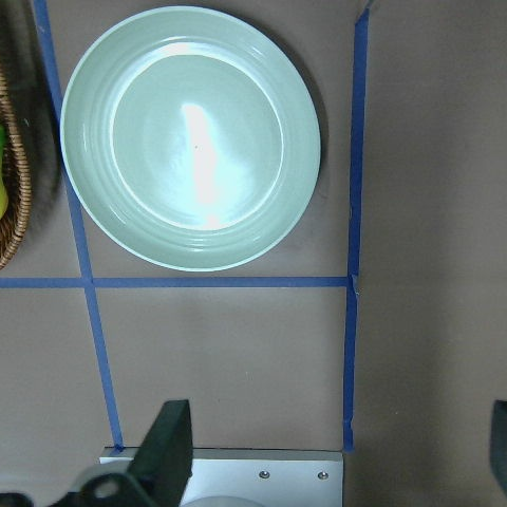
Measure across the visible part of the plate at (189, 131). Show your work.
True span ~ 19.4 cm
Edges: (61, 138), (319, 138)
Span in the image = 319 - 61 = 258 px
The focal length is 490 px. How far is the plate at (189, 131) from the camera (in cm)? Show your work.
Distance from the camera = focal length * true span / span in the image = 490 * 19.4 / 258 = 36.8 cm
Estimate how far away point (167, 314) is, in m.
0.453
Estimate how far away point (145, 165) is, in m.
0.395
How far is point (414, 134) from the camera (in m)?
0.387
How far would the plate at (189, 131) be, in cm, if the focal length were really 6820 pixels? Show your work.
Distance from the camera = focal length * true span / span in the image = 6820 * 19.4 / 258 = 512.8 cm
